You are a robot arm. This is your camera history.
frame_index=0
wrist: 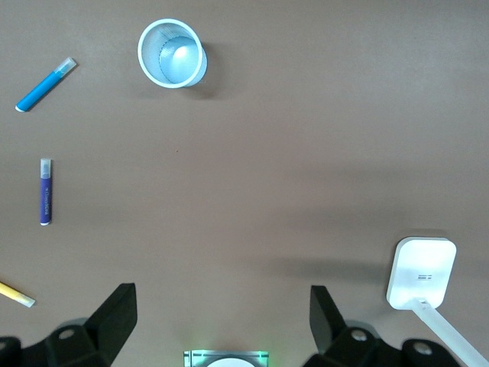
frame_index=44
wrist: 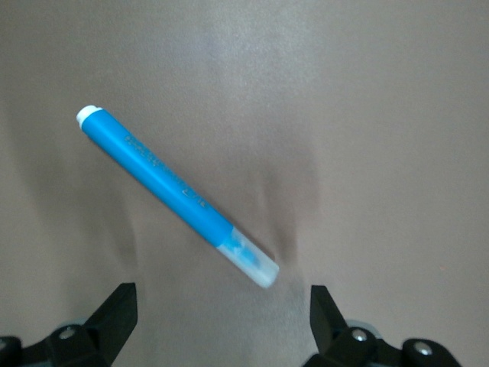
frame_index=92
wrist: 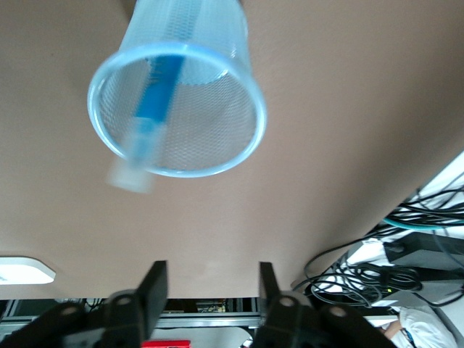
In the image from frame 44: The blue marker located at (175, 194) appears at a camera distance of 14.8 cm.
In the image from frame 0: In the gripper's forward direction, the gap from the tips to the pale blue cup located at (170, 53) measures 35.4 cm.
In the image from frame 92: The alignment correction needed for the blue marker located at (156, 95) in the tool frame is 3.0 cm left and 10.3 cm up.
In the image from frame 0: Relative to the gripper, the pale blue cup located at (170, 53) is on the left.
